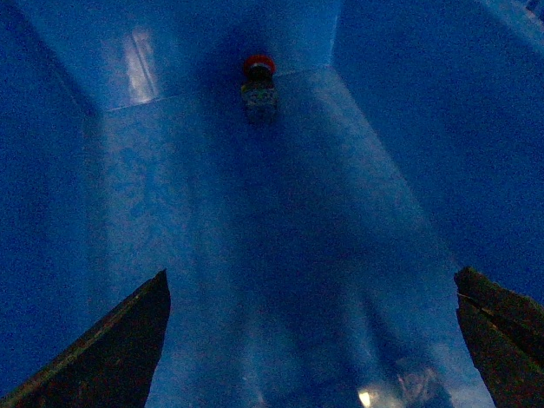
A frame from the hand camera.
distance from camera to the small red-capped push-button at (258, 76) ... 41.4 cm
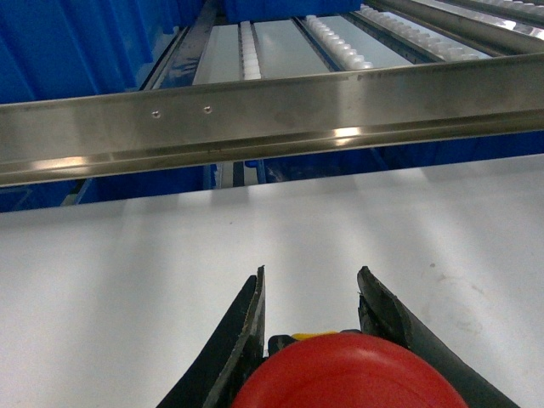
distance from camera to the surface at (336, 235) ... 44.0 cm
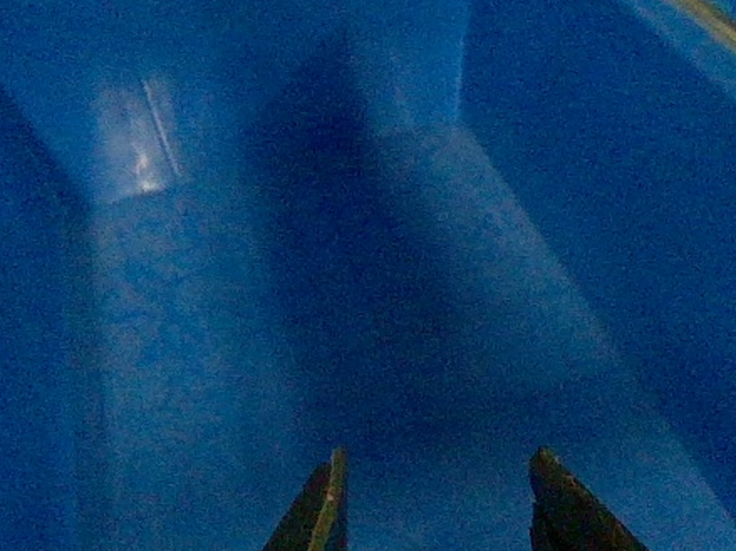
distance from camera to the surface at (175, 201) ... 50.5 cm
